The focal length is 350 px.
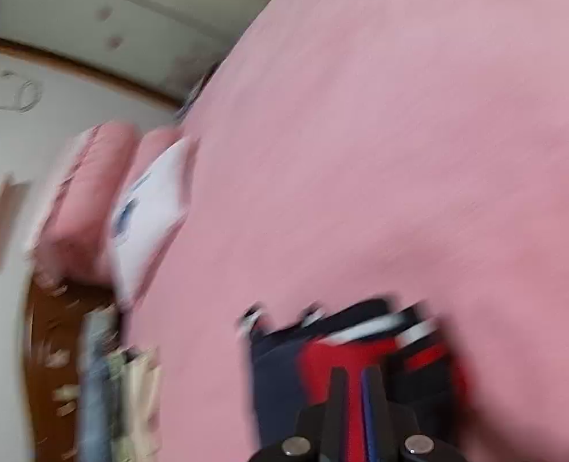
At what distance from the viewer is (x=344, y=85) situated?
1.269 feet

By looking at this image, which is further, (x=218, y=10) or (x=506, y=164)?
(x=218, y=10)

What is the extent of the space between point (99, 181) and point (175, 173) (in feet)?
1.57

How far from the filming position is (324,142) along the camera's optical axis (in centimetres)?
37.6

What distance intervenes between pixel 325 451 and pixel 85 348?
1.63 metres

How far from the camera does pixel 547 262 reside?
0.14 m

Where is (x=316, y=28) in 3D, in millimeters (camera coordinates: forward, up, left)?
(566, 375, -40)

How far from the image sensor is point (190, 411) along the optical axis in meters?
0.48

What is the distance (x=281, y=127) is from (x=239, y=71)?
58.1 centimetres

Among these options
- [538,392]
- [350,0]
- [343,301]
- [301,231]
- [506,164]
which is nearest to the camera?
[538,392]

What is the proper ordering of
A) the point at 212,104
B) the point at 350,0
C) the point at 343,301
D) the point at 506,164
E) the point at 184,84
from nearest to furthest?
the point at 506,164, the point at 343,301, the point at 350,0, the point at 212,104, the point at 184,84

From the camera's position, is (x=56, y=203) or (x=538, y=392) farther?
(x=56, y=203)

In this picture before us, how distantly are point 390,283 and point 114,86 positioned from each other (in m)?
2.48

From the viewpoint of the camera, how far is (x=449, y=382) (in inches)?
5.18

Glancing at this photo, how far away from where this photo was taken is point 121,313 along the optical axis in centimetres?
133.0

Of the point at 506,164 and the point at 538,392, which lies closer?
the point at 538,392

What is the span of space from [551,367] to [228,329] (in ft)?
1.24

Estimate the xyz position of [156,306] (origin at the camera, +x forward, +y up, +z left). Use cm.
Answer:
(84.8, -18.0, 33.5)

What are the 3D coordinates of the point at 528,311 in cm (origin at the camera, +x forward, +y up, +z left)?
(13.9, -3.7, -11.9)

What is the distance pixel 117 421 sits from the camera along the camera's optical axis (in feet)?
2.03

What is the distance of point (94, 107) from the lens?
6.411 feet

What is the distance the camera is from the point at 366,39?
1.277 feet

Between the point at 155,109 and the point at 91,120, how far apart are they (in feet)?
1.53
